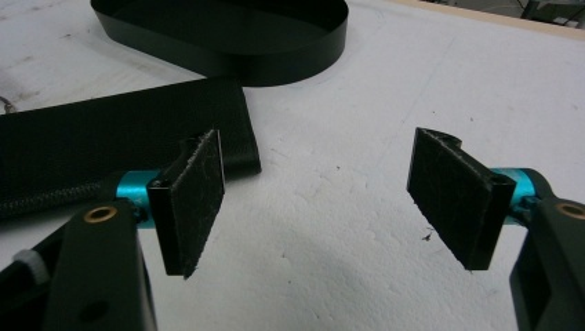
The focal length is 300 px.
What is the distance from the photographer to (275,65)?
23.5 centimetres

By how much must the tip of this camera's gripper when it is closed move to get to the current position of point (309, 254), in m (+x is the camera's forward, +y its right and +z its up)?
(0.039, 0.000, -0.039)

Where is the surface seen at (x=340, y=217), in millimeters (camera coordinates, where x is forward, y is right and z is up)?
(165, 26, -29)

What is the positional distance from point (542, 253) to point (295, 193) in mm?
125

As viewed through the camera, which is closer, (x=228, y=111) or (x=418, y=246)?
(x=418, y=246)

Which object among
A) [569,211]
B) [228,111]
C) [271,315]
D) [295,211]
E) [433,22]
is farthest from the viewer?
[433,22]

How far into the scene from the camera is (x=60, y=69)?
0.937ft

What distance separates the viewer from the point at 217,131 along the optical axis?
105 millimetres

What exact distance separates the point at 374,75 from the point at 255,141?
0.13 m

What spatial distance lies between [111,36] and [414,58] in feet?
1.01

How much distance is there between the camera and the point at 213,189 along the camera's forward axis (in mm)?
98

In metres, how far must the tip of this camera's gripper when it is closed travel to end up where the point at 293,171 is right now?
0.08

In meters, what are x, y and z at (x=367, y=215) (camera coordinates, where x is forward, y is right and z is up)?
(0.165, 0.041, -0.028)

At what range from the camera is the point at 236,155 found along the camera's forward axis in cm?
17.7

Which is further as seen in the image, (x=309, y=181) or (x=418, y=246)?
(x=309, y=181)

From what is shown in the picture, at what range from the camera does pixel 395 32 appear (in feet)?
0.99

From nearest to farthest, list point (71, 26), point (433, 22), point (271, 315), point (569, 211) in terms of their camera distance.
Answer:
point (569, 211)
point (271, 315)
point (433, 22)
point (71, 26)

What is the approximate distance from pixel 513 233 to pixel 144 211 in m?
0.17

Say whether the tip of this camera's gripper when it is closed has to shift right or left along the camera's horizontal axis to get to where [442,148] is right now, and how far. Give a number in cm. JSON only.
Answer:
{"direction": "right", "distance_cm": 3.7}

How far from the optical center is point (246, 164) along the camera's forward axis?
0.582 feet

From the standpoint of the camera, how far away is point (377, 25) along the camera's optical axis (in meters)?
0.31

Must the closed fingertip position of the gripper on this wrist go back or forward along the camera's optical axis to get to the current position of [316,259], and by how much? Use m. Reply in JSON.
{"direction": "forward", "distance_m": 0.037}

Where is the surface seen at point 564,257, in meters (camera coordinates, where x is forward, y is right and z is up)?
(0.055, 0.051, -0.017)

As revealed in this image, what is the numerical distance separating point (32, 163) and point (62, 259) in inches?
6.55

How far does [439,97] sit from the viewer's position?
230mm

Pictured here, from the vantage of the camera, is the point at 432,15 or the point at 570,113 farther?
the point at 432,15

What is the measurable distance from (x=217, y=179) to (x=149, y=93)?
153 mm
